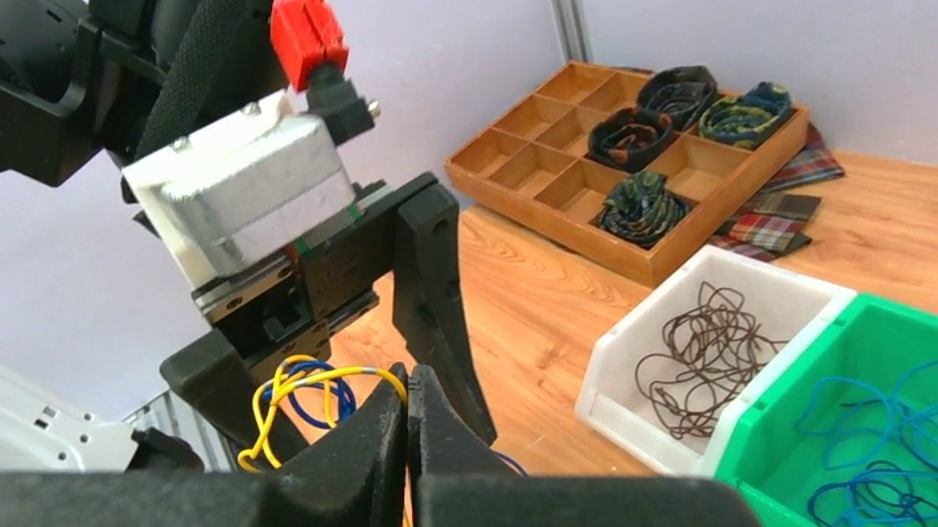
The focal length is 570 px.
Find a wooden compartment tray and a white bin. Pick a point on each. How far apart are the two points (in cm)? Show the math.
Wooden compartment tray: pixel (521, 169), depth: about 75.6 cm
White bin: pixel (793, 301), depth: about 43.4 cm
Offset across the image: about 24.1 cm
Depth offset = 75.6 - 43.4 = 32.2 cm
Straight-line distance = sqrt(offset across the image^2 + depth offset^2) = sqrt(24.1^2 + 32.2^2) = 40.2 cm
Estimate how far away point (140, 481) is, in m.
0.03
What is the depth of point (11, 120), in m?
0.21
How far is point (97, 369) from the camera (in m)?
0.71
